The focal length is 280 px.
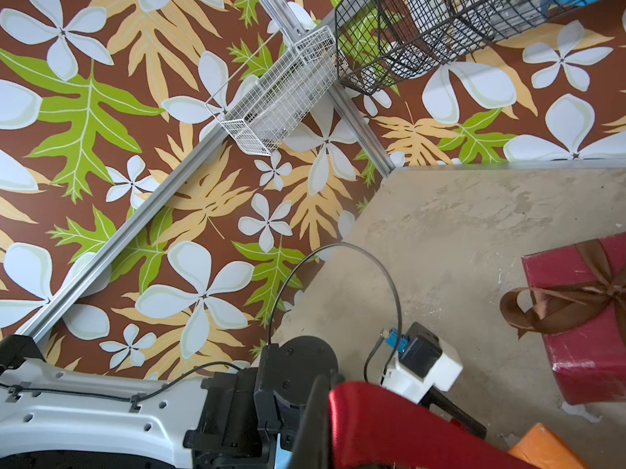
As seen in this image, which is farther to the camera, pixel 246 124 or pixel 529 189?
pixel 246 124

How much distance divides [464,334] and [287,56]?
665 millimetres

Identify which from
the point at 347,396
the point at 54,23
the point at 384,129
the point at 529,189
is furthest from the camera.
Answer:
the point at 384,129

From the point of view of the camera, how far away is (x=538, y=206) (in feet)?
1.423

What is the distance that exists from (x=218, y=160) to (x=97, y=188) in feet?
0.785

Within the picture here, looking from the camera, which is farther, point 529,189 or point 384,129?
point 384,129

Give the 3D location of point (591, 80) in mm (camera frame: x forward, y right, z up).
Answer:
(365, 390, 202)

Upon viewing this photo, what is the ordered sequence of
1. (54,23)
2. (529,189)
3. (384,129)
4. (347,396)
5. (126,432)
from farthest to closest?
(384,129), (54,23), (529,189), (126,432), (347,396)

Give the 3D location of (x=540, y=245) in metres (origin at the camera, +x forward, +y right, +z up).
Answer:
(0.398, 0.342, -0.015)

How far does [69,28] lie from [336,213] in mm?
665

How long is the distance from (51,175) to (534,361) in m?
0.822

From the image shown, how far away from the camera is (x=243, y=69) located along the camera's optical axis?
0.657 meters

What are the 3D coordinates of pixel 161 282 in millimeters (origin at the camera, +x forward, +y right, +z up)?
(655, -344, -103)

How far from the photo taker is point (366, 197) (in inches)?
34.60

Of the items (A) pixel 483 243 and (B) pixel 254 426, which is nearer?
(B) pixel 254 426

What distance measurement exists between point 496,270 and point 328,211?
1.590 feet

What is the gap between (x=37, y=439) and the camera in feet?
0.820

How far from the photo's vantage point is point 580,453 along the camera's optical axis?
0.258 m

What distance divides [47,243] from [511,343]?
2.620 ft

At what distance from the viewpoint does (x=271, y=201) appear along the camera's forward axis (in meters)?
0.742

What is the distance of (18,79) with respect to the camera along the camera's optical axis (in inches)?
19.73

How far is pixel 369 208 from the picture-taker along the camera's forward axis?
0.787 metres

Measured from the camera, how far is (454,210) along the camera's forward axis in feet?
1.820
